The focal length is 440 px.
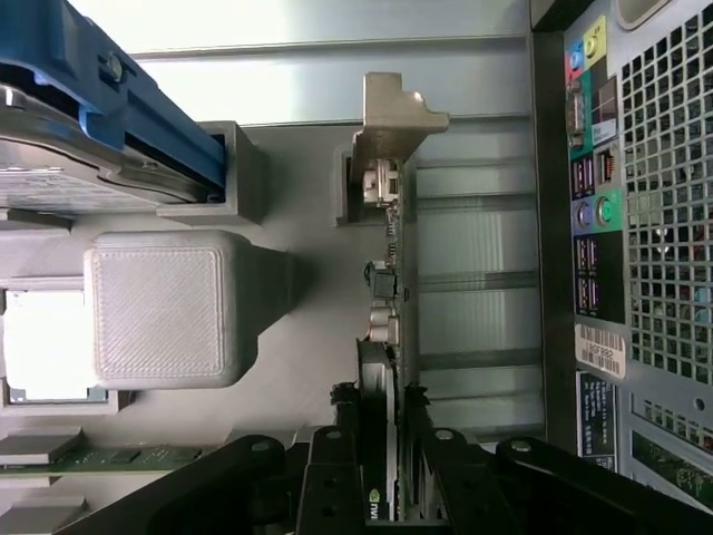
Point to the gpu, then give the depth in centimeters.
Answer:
[384, 333], 15.2 centimeters

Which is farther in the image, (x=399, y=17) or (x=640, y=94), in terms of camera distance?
(x=399, y=17)

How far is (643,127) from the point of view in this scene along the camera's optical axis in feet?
0.508

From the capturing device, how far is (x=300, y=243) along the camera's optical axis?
0.717 feet

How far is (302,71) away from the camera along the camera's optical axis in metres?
0.220

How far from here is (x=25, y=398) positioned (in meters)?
0.205

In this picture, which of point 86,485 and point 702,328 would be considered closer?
point 702,328

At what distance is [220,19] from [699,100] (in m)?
0.209

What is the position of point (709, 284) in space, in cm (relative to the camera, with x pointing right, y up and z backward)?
(10.6, -0.4, -13.0)

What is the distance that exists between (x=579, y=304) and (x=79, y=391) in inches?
9.32

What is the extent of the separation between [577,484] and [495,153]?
0.171m

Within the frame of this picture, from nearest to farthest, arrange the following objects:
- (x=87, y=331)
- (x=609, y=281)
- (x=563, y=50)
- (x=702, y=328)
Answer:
(x=87, y=331) → (x=702, y=328) → (x=609, y=281) → (x=563, y=50)

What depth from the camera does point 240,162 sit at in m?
0.181

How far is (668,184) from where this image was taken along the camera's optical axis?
14.4 cm

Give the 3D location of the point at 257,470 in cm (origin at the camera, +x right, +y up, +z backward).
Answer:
(-2.1, -4.2, -9.4)

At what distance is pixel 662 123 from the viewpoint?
0.146 m

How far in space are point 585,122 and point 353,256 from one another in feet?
0.394

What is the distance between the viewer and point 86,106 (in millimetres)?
85
